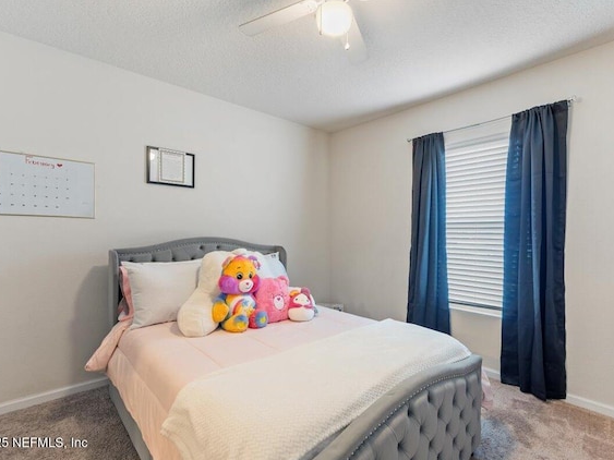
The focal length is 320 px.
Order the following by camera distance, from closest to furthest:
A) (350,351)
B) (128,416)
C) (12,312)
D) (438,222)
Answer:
1. (350,351)
2. (128,416)
3. (12,312)
4. (438,222)

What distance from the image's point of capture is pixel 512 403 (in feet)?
7.37

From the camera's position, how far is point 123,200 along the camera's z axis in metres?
2.65

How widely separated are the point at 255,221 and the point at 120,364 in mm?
1847

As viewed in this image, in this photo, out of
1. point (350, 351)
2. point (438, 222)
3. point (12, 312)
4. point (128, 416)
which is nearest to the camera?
point (350, 351)

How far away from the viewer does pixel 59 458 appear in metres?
1.75

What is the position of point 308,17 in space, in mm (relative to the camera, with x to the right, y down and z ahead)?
(8, -1273, 1939)

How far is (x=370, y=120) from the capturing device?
366 cm

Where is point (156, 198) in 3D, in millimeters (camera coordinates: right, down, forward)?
(-1294, -268, 2821)

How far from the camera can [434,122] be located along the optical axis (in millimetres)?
3089

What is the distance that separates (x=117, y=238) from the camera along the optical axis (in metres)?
2.62

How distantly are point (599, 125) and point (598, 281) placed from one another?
107 centimetres

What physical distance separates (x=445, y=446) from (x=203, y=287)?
65.5 inches

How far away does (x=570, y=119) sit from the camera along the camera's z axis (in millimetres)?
2274

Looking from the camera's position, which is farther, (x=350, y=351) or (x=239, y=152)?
(x=239, y=152)

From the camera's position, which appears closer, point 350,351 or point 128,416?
point 350,351

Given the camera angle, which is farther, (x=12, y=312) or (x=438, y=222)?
(x=438, y=222)

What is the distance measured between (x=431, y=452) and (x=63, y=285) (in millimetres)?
2584

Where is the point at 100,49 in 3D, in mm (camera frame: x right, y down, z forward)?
(-1470, -1290, 2351)

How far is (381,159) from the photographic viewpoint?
3558 mm

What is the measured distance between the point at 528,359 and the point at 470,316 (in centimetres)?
54

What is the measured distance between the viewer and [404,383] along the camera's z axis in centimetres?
130

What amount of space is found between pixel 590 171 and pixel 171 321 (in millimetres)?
3068
